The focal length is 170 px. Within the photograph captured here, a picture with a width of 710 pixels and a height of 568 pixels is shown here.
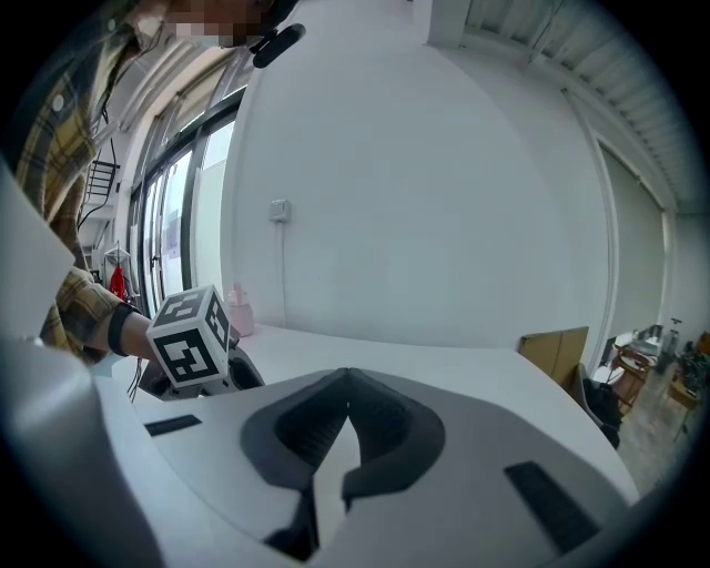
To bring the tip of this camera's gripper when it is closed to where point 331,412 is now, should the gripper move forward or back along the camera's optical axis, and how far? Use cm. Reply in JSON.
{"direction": "back", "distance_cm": 2.2}

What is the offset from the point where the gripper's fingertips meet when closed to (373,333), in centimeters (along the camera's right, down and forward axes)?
(8.8, 14.4, 54.0)

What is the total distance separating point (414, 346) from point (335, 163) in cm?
75.1

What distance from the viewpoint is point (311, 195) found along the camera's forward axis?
63.5 cm

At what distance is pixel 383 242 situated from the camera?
60.5 centimetres

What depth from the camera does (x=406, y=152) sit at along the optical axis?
1.783 feet

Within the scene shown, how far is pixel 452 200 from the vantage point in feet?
1.768

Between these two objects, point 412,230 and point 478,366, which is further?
point 412,230

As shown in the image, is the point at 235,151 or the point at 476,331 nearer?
the point at 476,331

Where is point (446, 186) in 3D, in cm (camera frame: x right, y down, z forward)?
(35.6, -36.9, 53.6)

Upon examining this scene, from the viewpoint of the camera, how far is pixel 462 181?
52.0 centimetres

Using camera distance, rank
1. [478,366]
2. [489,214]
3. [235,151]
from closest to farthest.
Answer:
[478,366]
[489,214]
[235,151]

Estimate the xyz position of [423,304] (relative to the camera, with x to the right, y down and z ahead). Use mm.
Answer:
(265, 78, 601)

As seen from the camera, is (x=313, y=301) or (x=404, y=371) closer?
(x=404, y=371)

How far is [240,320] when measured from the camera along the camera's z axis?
0.541 meters

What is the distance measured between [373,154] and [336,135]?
0.642 feet

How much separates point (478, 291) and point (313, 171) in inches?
32.51

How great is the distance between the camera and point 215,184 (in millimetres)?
1080

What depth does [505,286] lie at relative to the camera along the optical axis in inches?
20.95

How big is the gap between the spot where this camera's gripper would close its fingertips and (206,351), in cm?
13.0

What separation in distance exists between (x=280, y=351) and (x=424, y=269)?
569mm

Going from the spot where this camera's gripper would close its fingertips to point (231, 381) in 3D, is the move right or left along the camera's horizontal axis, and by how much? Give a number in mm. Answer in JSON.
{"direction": "left", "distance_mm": 149}

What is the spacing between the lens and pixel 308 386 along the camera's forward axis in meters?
0.086

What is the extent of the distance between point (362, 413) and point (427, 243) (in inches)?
23.71

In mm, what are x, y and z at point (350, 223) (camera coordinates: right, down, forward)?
(-11, -232, 620)

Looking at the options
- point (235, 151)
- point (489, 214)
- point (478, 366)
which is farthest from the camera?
point (235, 151)

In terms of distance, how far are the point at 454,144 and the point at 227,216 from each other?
1.088 metres
